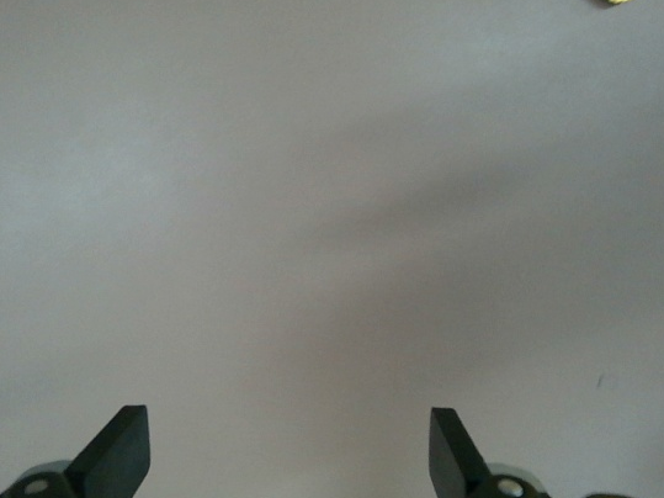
### Less than 40cm from the camera: is that where the spot at (536, 261) is? Reply YES or NO.
NO.

### Depth reading at the spot at (320, 329)?
52.3cm.

### What is the true 3D distance from the spot at (168, 481) to the spot at (159, 107)?
41.2cm.

### The spot at (329, 12) and the spot at (270, 494): which one is nearer to the camera?
The spot at (329, 12).

### For this image, determine the depth of the spot at (159, 107).
45.8cm.

